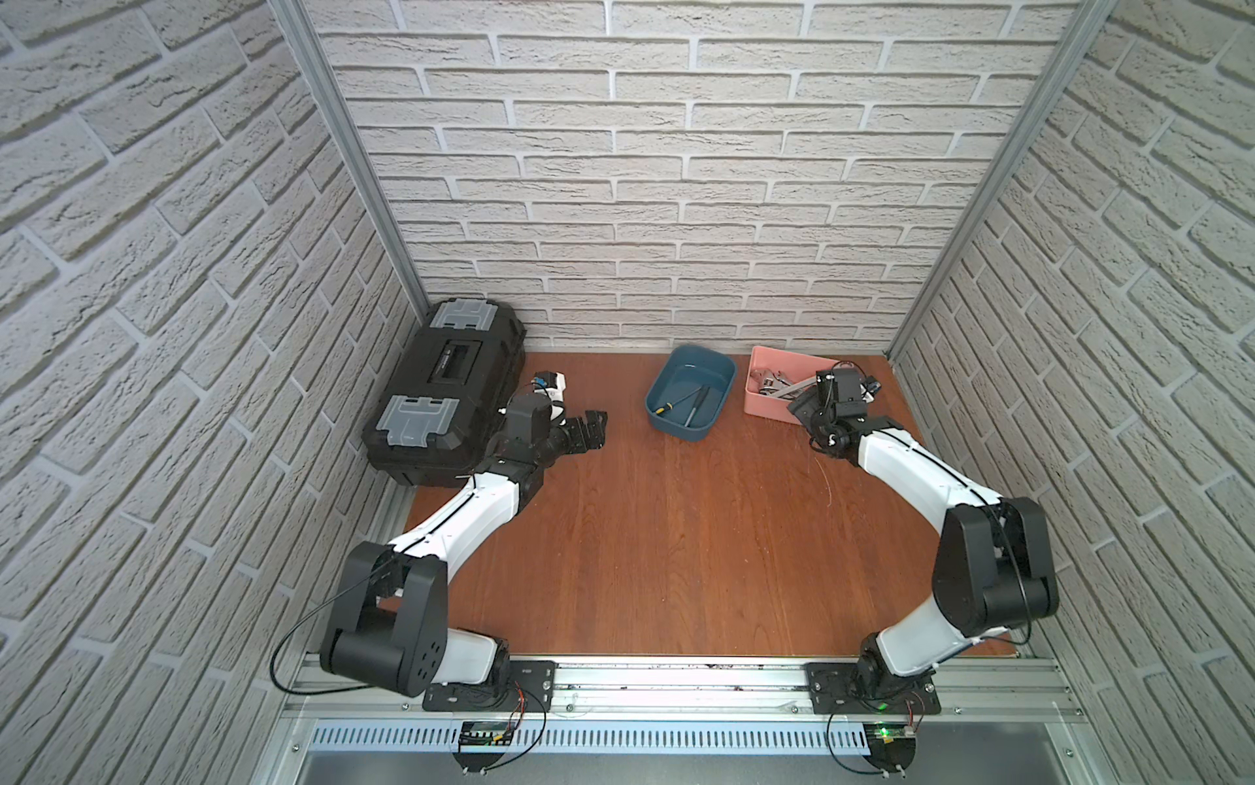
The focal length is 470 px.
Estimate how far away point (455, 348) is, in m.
0.991
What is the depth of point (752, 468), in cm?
101.5
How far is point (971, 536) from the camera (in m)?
0.460
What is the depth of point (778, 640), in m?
0.808
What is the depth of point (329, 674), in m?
0.434
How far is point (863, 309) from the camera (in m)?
1.166
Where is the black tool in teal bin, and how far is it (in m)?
(697, 391), 1.143 m
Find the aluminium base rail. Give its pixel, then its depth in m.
(652, 695), 0.765 m
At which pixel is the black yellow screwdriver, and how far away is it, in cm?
(665, 406), 110.5 cm
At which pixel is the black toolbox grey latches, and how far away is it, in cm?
(435, 420), 86.6 cm
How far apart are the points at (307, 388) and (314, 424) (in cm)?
6.3
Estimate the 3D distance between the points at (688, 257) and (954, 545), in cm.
77.6
